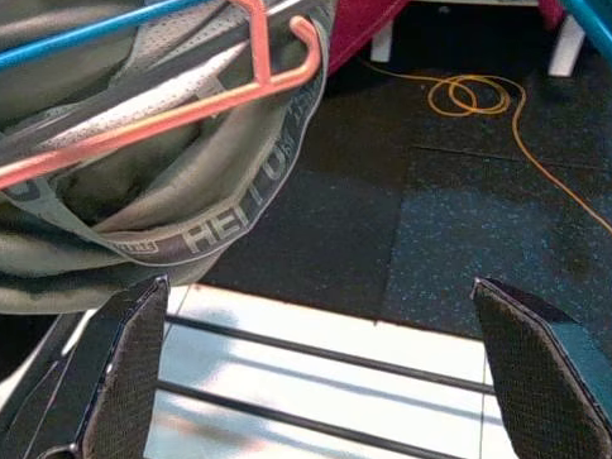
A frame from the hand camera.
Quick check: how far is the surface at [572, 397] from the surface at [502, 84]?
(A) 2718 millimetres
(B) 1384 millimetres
B
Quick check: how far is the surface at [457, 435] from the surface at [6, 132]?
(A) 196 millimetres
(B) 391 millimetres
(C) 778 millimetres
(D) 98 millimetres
C
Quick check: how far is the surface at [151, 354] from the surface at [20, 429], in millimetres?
30 millimetres
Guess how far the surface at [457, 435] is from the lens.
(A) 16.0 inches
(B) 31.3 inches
B
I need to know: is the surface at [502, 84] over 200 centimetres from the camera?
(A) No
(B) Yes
A
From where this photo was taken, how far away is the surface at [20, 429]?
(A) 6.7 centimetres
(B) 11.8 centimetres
A
